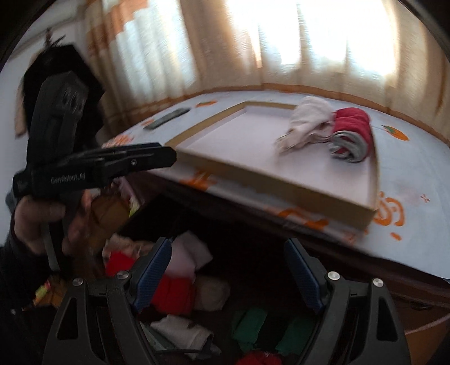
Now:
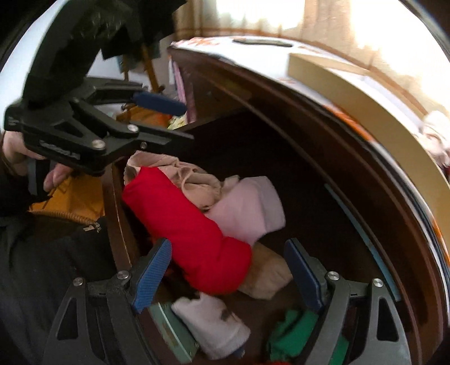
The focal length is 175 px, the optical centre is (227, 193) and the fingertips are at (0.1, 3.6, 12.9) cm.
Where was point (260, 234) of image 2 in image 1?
[194, 269]
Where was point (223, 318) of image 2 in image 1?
[189, 328]
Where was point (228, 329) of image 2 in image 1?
[191, 332]
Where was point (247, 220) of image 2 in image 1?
[182, 263]
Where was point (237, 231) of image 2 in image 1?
[178, 272]
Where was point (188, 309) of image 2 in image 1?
[160, 324]
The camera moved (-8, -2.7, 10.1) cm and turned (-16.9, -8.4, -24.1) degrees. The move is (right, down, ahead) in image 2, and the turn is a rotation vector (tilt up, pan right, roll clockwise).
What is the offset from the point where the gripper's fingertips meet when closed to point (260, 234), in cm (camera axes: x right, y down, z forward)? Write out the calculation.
Match in image 1: (194, 269)
Lens distortion: too large to triangulate
Estimated depth: about 18.5 cm
Right of the camera: about 3.5 cm
Down from the camera: about 4.5 cm
Offset = (right, down, depth) - fingertips = (3.5, 4.5, 18.5) - (0.1, 3.6, 12.9) = (3.4, 0.9, 5.6) cm
If I closed now, would that point be between the fingertips? no
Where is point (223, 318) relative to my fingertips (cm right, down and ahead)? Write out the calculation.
Match in image 1: (189, 328)
Lens distortion: too large to triangulate
Estimated depth: about 13.6 cm
Right of the camera: about -0.4 cm
Down from the camera: about 12.0 cm
Offset = (right, down, depth) - fingertips = (-0.4, 12.0, 13.6) - (0.1, 3.6, 12.9) = (-0.5, 8.4, 0.7) cm
If I closed now, would that point be between the fingertips? no
